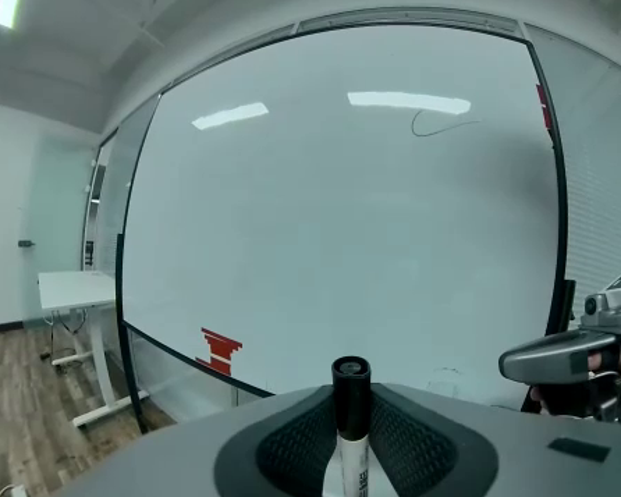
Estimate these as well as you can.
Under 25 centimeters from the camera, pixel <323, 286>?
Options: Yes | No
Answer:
No
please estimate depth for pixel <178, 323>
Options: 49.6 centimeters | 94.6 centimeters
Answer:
49.6 centimeters
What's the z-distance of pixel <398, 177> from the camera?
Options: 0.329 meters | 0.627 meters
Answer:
0.329 meters
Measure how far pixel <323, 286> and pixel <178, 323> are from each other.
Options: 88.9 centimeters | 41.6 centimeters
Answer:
41.6 centimeters
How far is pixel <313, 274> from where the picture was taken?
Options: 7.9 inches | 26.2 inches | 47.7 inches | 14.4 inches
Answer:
14.4 inches
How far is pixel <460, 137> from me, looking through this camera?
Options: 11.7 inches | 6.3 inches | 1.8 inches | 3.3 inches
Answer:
11.7 inches
